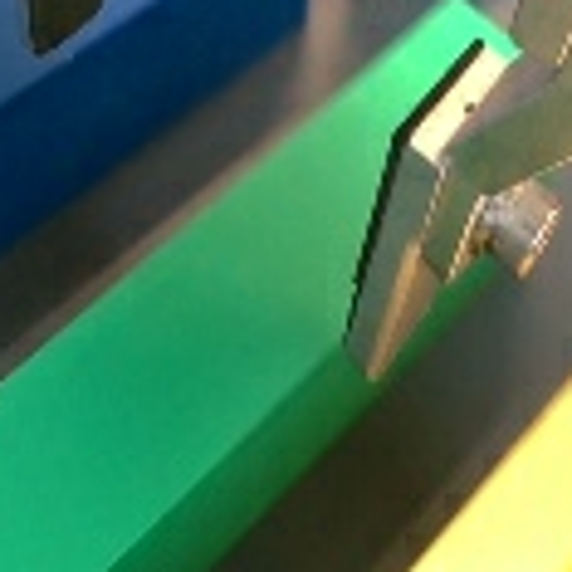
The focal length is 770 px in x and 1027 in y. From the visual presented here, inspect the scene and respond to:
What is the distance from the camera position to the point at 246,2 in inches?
8.81

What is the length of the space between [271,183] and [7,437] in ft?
0.230

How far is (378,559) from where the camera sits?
17.2 cm

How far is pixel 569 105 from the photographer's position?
0.343ft

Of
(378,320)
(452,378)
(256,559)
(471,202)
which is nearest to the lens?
(471,202)

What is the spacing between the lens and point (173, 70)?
21.6 centimetres

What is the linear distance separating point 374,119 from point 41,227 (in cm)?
9.3

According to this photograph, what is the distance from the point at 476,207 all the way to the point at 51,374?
0.081 m

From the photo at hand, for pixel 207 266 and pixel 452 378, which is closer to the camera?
pixel 207 266

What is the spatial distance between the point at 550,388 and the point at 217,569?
0.087m

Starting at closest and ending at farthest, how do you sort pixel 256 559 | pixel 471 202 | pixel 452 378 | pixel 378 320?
1. pixel 471 202
2. pixel 378 320
3. pixel 256 559
4. pixel 452 378

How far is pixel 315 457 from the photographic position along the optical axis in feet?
0.583

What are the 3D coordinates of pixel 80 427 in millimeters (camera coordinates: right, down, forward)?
(-39, 20, 140)

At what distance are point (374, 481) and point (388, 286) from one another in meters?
0.057

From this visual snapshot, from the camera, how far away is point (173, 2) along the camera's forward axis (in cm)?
20.2

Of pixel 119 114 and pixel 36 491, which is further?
pixel 119 114

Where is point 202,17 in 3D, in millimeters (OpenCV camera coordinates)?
(-23, -56, 213)

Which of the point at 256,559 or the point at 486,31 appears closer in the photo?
the point at 256,559

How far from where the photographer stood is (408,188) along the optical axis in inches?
4.79

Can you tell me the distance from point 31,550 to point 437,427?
0.326 feet

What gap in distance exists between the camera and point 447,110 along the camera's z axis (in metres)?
0.120

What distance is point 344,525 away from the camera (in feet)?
0.574

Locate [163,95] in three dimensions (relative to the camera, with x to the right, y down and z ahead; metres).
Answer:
(-0.035, -0.041, 0.219)
